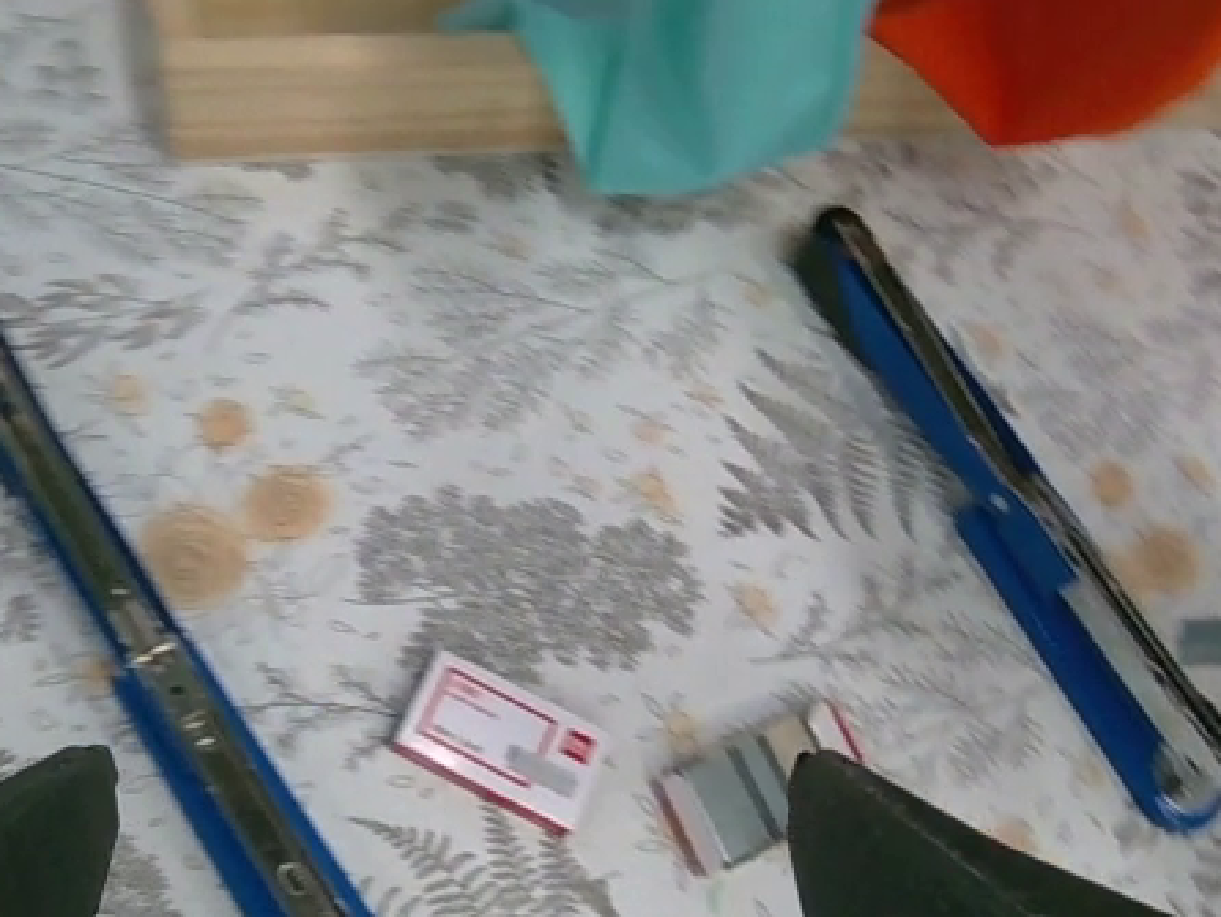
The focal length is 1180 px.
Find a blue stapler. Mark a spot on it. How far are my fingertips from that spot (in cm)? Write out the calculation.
Where the fingertips would meet: pixel (454, 771), depth ≈ 14.9 cm
Blue stapler: pixel (1178, 759), depth ≈ 45.5 cm
Ahead = object depth − fingertip depth = 45.5 − 14.9 = 30.6 cm
Right of the fingertips ≈ 27.8 cm
Down from the fingertips ≈ 3.5 cm
Total distance = √(ahead² + right² + down²) = √(30.6² + 27.8² + 3.5²) = 41.5 cm
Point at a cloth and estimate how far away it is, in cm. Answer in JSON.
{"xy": [693, 47], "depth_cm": 40.8}
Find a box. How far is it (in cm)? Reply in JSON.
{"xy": [307, 61], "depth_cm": 43.4}
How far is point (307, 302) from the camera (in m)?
0.462
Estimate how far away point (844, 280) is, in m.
0.487
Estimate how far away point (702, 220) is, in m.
0.510
